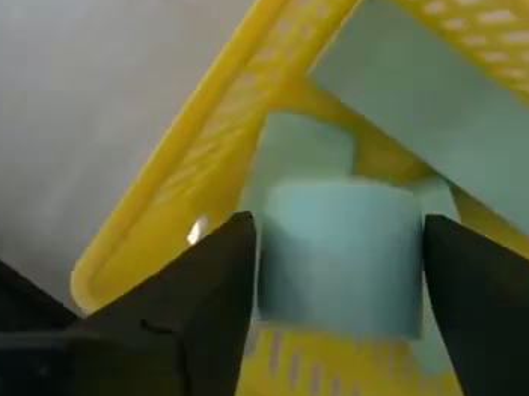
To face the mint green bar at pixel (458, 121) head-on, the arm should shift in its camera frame up.
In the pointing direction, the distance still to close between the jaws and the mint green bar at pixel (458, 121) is 2.0 cm.
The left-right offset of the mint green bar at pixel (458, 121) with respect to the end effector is 3.0 cm to the right.
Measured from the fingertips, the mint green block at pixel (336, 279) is 1.8 cm away.
